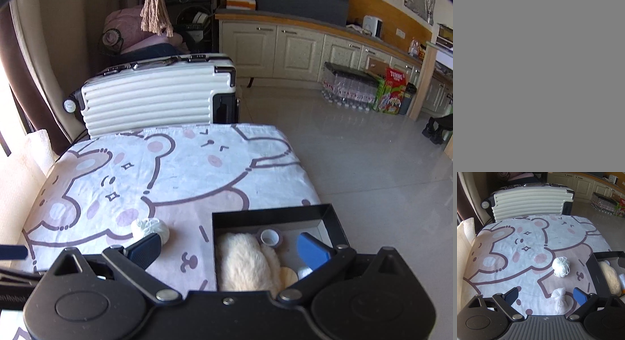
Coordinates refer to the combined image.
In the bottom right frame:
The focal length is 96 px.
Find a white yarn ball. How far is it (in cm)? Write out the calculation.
Position in the image: (561, 267)
Edge pixels: (560, 257), (560, 277)
Size in pixels = 277 - 257 = 20 px
Real size ≈ 6.8 cm
Distance = focal length × real size / size in pixels = 96 × 6.8 / 20 = 32.6 cm
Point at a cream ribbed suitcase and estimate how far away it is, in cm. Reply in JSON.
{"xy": [531, 204], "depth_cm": 46.2}
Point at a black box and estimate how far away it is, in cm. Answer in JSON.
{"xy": [597, 275], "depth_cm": 29.4}
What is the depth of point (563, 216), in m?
0.532
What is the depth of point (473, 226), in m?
0.370
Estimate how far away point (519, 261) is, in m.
0.354
